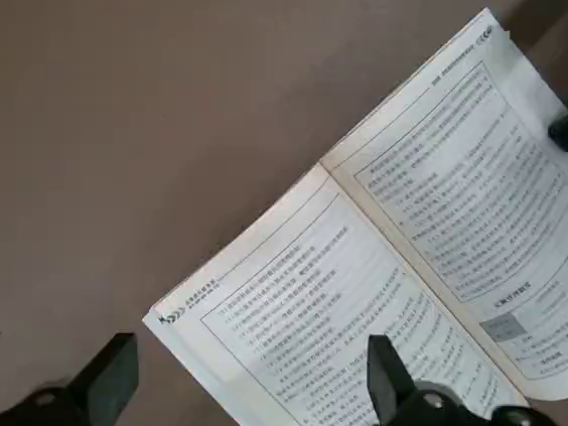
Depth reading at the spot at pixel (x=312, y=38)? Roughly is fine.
Approx. 11 in
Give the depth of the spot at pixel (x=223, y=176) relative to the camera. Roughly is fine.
Approx. 11 in
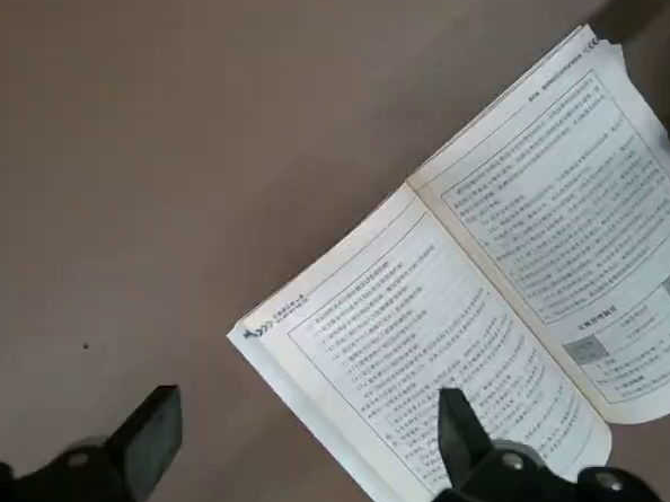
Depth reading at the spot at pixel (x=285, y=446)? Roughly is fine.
Approx. 12 in
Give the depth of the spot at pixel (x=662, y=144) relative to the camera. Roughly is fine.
Approx. 12 in
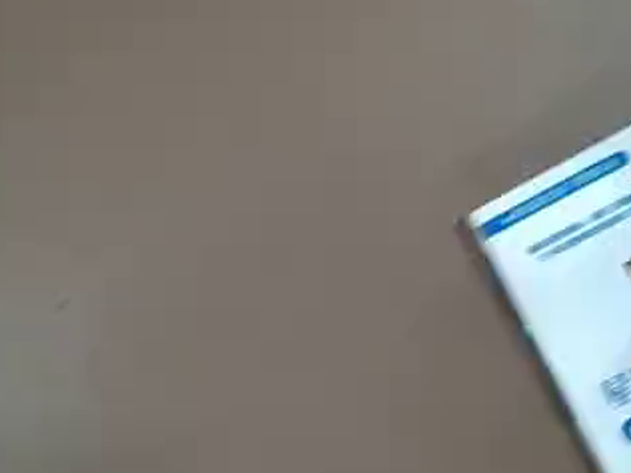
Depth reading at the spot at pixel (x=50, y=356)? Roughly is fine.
Approx. 18 in
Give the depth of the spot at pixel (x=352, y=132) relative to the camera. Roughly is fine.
Approx. 18 in
